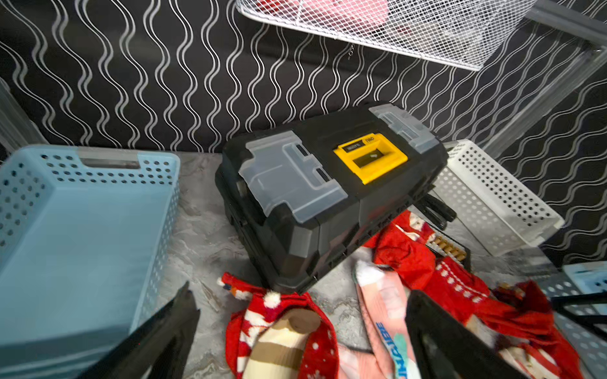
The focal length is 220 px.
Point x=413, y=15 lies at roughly 29cm from the camera.
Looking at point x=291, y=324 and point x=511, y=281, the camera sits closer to point x=291, y=324.
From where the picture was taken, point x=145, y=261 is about 34cm away.
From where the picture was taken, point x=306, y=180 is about 28cm away.
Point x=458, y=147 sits 70cm from the camera.
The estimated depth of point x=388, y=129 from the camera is 41cm.
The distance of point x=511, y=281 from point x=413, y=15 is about 56cm.
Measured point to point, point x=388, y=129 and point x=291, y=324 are 34cm apart.
